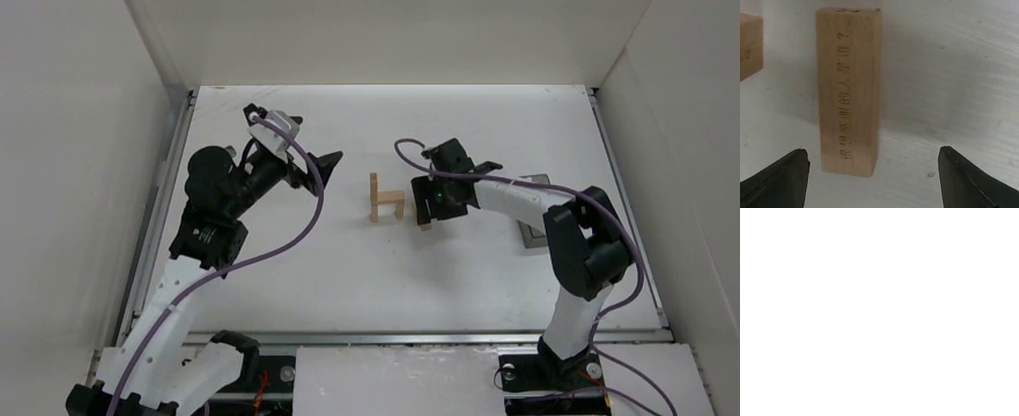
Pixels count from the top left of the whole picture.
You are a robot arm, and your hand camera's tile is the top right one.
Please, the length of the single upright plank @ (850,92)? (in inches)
Around 2.9in

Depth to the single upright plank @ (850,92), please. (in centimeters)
Around 14.1cm

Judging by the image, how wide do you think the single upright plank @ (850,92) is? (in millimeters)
Around 26mm

